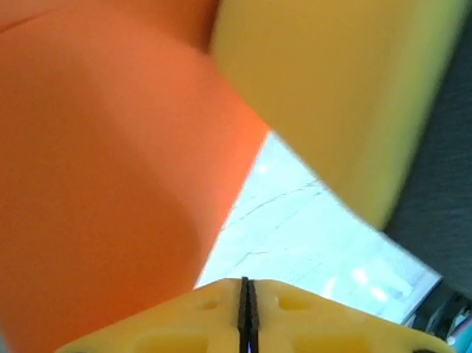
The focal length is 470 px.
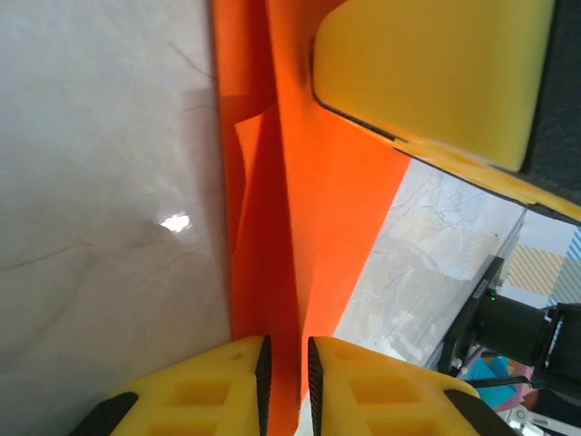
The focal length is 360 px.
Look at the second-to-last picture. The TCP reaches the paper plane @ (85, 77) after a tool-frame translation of 1 inch left, 2 inches up and 0 inches back.
